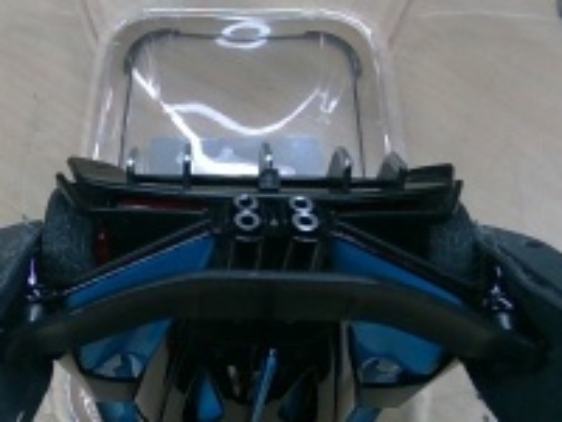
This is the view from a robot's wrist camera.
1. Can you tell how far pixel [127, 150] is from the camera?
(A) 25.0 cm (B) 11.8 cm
(A) 25.0 cm
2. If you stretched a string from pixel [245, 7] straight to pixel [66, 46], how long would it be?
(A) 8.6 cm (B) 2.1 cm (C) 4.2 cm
(A) 8.6 cm
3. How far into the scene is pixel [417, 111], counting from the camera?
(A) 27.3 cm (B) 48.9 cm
(A) 27.3 cm
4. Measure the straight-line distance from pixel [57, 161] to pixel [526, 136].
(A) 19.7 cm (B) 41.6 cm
(A) 19.7 cm
